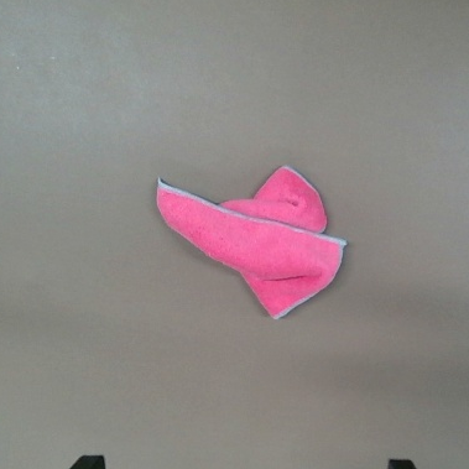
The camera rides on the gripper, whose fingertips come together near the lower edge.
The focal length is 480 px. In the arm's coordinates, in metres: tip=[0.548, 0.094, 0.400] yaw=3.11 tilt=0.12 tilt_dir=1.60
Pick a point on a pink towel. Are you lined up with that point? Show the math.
Pink towel: at (267, 236)
Spot straight below the gripper: (266, 269)
Offset right in the image ~ 0.002 m
Offset up in the image ~ 0.035 m
Image right, in the arm's axes = (cos(yaw), sin(yaw)) = (cos(3.11), sin(3.11)) = (-1.000, 0.032)
Image up, in the arm's axes = (-sin(yaw), cos(yaw)) = (-0.032, -1.000)
Move = offset right * image right + offset up * image up = 0.002 * (-1.000, 0.032) + 0.035 * (-0.032, -1.000) = (-0.003, -0.035) m
Goal = tip + move = (0.548, 0.094) + (-0.003, -0.035) = (0.545, 0.059) m
Length of the move = sqrt((-0.003)**2 + (-0.035)**2) = 0.035 m
Lined up (within 0.02 m)? 0.035 >= 0.02, so no
